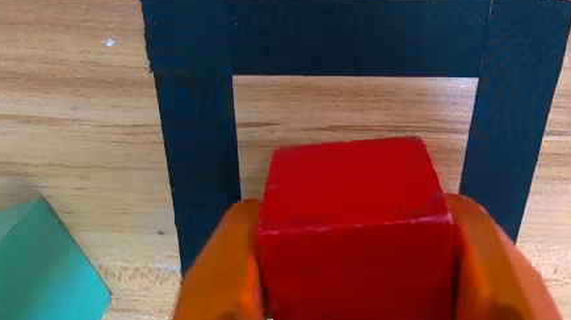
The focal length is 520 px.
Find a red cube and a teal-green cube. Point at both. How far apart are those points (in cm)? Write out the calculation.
Red cube: at (355, 227), depth: about 10.4 cm
Teal-green cube: at (4, 300), depth: about 12.4 cm
Difference in the image plane: about 8.6 cm
Depth difference = 12.4 - 10.4 = 2.0 cm
Straight-line distance = sqrt(difference in the image plane^2 + depth difference^2) = sqrt(8.6^2 + 2.0^2) = 8.8 cm
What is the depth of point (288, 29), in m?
0.125
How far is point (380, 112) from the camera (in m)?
0.135
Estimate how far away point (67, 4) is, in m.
0.123
